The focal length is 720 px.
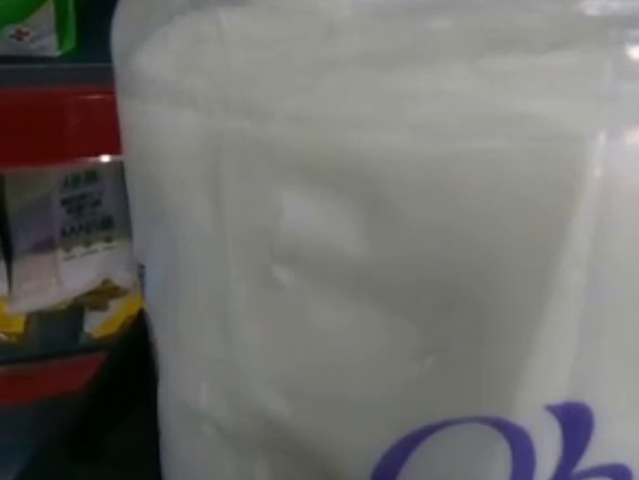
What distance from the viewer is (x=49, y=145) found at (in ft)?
1.099

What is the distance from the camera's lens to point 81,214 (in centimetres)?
66.9

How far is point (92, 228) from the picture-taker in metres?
0.662

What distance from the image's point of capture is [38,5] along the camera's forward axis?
29.5cm

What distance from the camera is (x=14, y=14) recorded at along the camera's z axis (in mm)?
292

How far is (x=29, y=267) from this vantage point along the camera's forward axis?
0.665 metres

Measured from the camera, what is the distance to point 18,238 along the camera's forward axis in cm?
68.3

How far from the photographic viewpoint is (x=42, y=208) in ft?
2.254
